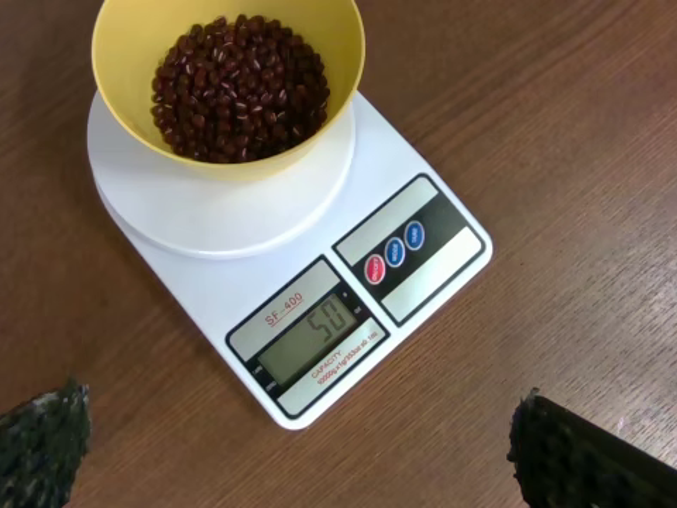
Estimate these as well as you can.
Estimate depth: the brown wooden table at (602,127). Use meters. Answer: I'd say 0.286 meters.
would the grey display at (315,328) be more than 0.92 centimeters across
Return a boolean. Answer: true
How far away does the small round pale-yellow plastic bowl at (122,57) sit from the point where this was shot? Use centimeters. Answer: It's about 21.5 centimeters away.
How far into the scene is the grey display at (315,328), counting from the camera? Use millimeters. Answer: I'd estimate 238 millimeters.
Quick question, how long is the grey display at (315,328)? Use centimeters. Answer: Somewhere around 5.1 centimeters.
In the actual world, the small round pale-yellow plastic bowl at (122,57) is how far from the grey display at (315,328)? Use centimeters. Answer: roughly 16.2 centimeters
